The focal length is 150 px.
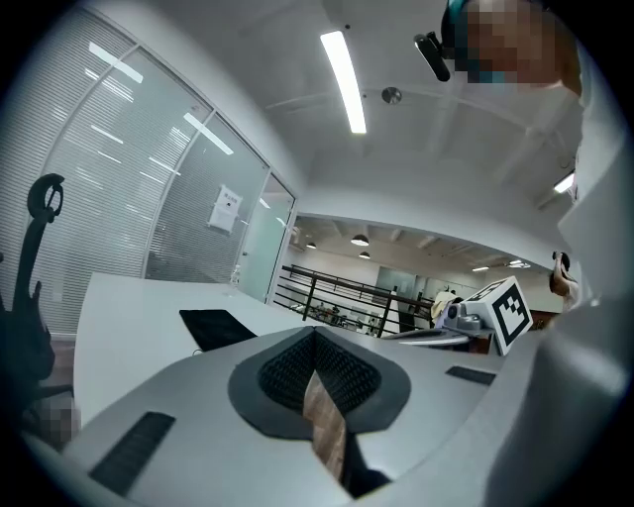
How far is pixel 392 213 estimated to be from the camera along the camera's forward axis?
2151 millimetres

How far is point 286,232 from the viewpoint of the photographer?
271.1cm

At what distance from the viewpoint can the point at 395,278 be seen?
5.44 m

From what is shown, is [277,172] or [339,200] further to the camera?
[339,200]

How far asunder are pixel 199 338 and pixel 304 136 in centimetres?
330.5

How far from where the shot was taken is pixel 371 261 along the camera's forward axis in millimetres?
5623

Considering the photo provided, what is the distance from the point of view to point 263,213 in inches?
84.80

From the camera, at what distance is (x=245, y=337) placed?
512mm

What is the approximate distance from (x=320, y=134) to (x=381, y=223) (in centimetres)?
215.4

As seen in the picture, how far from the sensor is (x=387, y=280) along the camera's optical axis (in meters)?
5.53

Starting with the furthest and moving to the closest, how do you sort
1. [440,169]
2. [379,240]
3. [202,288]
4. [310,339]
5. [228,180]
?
[379,240]
[440,169]
[228,180]
[202,288]
[310,339]

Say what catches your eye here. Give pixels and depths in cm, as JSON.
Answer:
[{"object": "bag", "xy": [218, 326], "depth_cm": 51.8}]

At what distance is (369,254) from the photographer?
5.66 metres

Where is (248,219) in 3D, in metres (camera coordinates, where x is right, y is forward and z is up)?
(-0.865, 1.857, 0.454)

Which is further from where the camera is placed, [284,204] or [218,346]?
[284,204]

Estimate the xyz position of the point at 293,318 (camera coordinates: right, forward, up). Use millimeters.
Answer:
(-124, 890, -410)

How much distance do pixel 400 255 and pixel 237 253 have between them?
5.58 metres

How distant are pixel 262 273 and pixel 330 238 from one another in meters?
3.86
